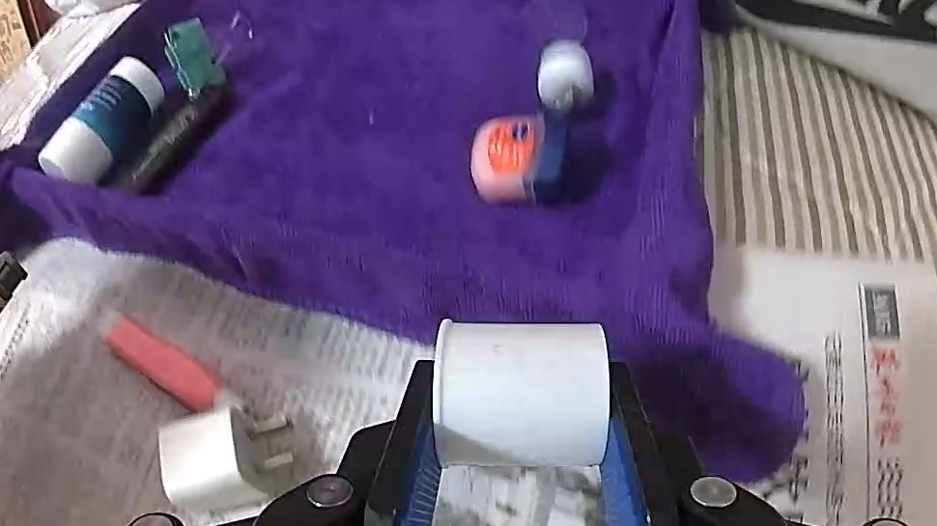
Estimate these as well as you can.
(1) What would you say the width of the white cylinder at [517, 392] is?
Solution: Roughly 0.033 m
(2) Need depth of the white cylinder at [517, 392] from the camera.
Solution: Roughly 0.107 m
